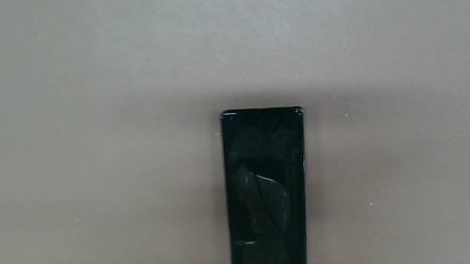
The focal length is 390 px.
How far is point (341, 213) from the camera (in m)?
0.366
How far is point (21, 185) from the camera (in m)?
0.358
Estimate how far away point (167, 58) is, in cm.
33.0
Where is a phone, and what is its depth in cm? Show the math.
Position in the image: (263, 142)
Edge pixels: (226, 191), (304, 189)
Size in the image = sqrt((304 - 226)^2 + (191 - 189)^2) = 78 px
Actual size ≈ 7.1 cm
Distance from the camera = focal length * actual size / size in the image = 390 * 7.1 / 78 = 35.5 cm
